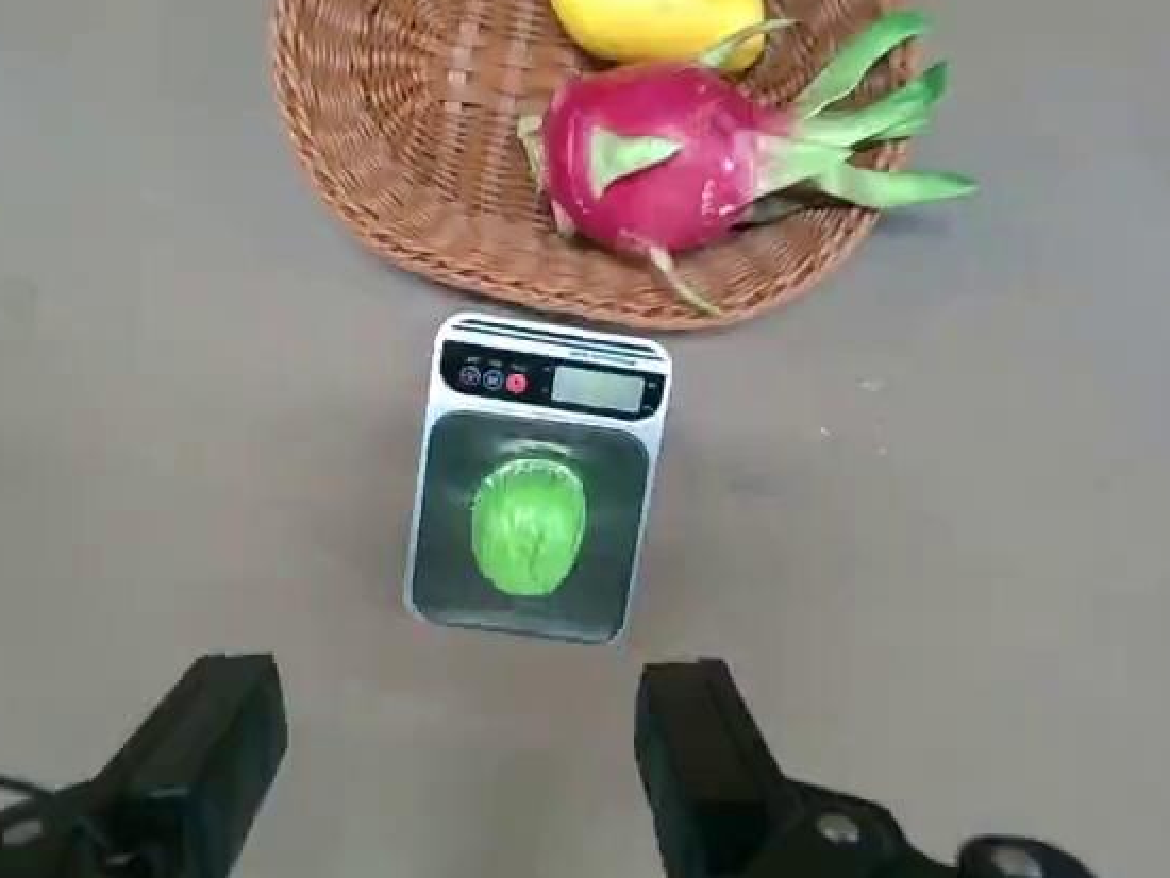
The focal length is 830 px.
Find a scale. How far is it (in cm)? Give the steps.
Pixel: (541, 445)
Endpoints: (514, 632), (558, 325)
Apparent span = √((558 − 514)² + (632 − 325)²) = 310 px
Actual span ≈ 20.1 cm
Depth = focal length × actual span / apparent span = 830 × 20.1 / 310 = 53.8 cm
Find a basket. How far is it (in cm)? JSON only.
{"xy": [418, 35], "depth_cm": 48.8}
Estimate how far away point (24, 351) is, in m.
0.53
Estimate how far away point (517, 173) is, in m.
0.50
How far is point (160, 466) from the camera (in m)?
0.55
